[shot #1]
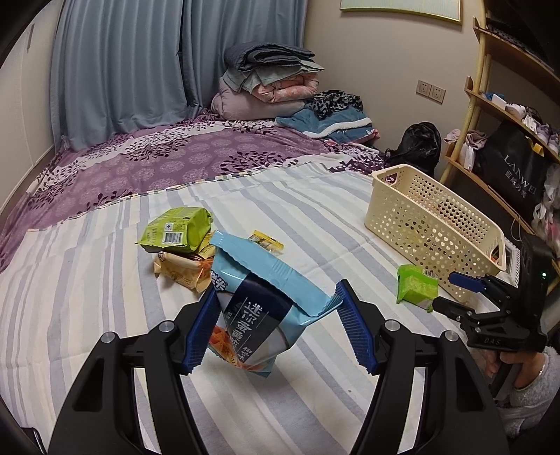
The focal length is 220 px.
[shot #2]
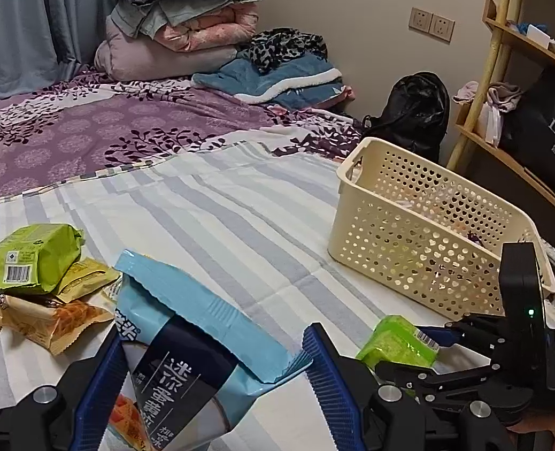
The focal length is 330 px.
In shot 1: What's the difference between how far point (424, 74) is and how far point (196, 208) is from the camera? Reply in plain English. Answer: Approximately 38.6 cm.
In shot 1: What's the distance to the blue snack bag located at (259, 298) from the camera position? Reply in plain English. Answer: Estimated at 9.8 cm.
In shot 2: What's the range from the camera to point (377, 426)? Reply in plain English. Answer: Its depth is about 6.7 cm.
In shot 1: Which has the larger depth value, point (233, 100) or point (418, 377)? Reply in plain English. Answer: point (233, 100)
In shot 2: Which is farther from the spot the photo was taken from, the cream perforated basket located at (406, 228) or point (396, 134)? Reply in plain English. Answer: Point (396, 134) is the farther one.
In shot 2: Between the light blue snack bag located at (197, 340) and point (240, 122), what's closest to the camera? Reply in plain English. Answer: The light blue snack bag located at (197, 340) is in front.
